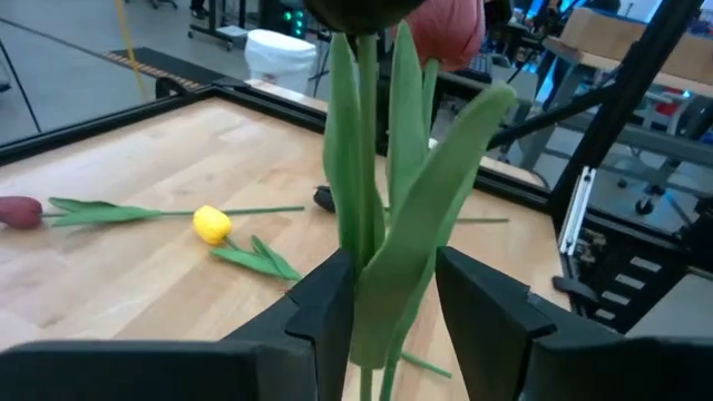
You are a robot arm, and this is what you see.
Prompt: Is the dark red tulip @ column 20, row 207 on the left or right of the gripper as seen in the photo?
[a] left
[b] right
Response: [a]

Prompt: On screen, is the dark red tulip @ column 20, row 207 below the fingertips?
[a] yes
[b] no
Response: [b]

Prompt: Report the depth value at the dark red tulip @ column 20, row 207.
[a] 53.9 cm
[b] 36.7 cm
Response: [b]

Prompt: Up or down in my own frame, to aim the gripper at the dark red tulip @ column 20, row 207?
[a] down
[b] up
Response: [a]

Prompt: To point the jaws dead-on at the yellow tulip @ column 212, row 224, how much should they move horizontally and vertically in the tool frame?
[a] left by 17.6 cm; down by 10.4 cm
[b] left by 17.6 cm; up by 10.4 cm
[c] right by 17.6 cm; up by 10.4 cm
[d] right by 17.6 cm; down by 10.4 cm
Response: [a]

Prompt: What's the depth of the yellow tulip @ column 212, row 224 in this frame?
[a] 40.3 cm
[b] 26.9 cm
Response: [a]

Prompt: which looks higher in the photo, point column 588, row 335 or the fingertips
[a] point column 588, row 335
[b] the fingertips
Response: [b]

